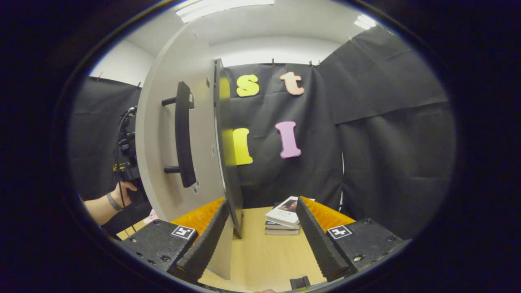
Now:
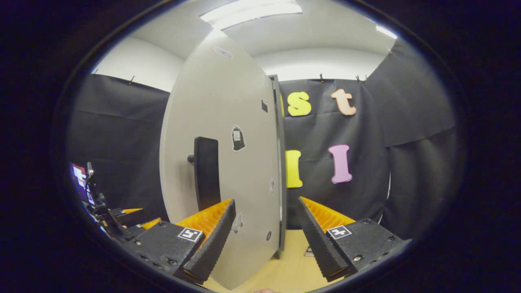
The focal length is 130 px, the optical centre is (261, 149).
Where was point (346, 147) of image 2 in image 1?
[292, 123]
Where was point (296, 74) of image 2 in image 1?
[249, 59]
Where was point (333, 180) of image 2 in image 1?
[282, 155]
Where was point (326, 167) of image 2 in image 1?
[274, 143]
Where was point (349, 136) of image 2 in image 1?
[297, 114]
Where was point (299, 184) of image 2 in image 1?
[249, 160]
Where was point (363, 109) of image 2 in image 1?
[312, 90]
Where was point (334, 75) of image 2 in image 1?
[286, 60]
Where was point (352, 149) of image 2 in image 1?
[299, 126]
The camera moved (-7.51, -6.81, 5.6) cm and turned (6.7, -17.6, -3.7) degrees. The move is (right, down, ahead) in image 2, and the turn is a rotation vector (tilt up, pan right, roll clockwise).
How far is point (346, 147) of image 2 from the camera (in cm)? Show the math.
Match in image 1: (292, 123)
Lens distortion: too large to triangulate
Estimated depth ≈ 76.5 cm
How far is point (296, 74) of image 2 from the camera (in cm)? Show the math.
Match in image 1: (249, 59)
Lens distortion: too large to triangulate
Estimated depth ≈ 100.7 cm
